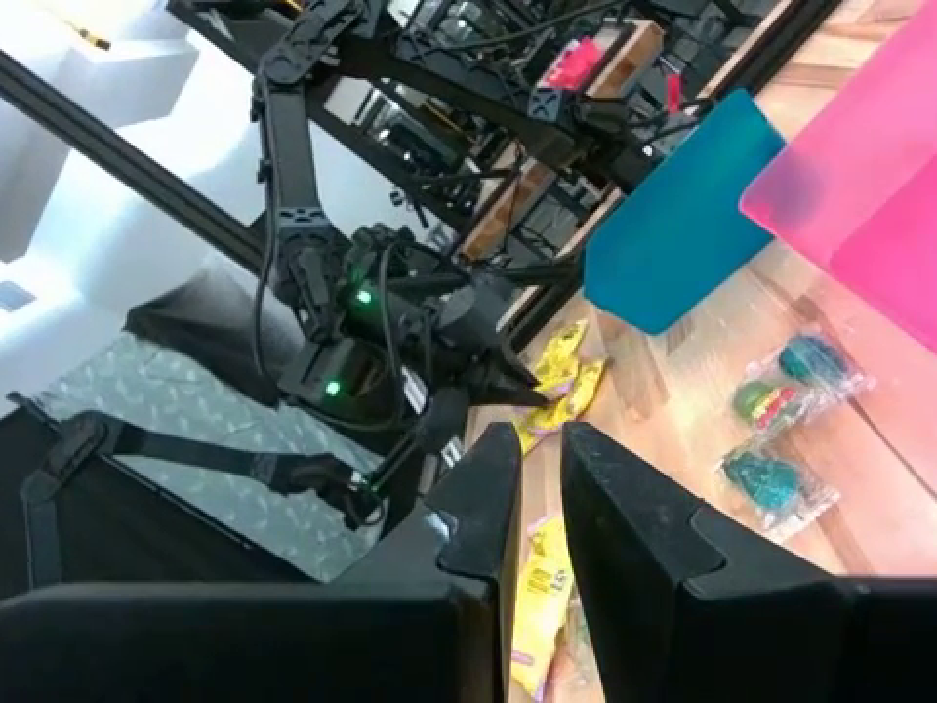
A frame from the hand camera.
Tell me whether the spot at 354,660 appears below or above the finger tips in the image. below
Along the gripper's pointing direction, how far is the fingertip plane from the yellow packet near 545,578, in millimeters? 230 millimeters
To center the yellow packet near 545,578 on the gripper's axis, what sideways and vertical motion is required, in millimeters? right: 22 millimeters, then down: 222 millimeters
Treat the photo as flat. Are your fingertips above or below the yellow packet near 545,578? above
